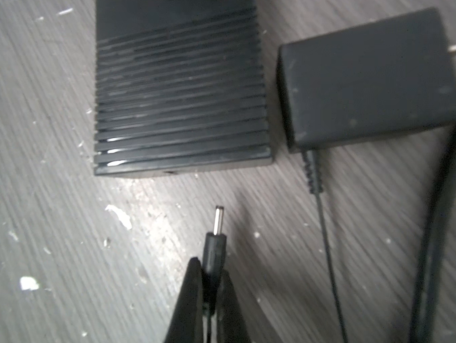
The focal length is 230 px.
<question>If I drag the switch at (181, 87) straight toward the power adapter at (369, 81), which way does it move in the image, right or left?</question>
<answer>right</answer>
<question>If the power adapter at (369, 81) is nudged a bit to the left in the camera view, does the horizontal gap between it and the switch at (181, 87) shrink?</question>
<answer>yes</answer>
